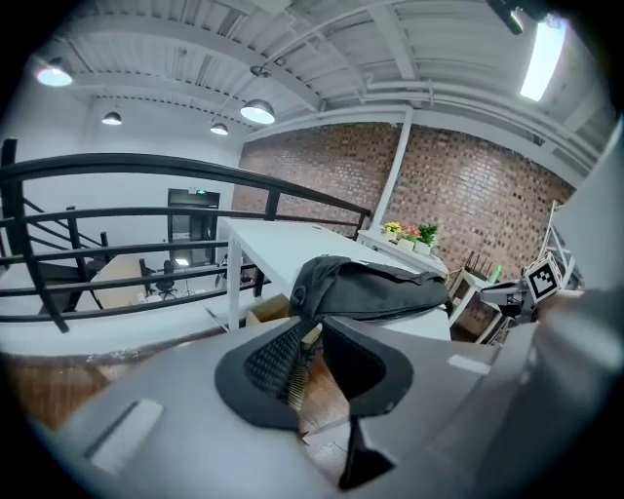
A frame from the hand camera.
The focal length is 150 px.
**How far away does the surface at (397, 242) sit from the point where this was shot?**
About 1.16 m from the camera.

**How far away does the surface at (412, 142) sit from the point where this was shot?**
About 1.50 m from the camera.

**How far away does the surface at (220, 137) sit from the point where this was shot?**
About 3.96 m from the camera.

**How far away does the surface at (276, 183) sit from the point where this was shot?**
About 0.81 m from the camera.

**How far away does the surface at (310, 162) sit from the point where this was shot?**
About 2.69 m from the camera.

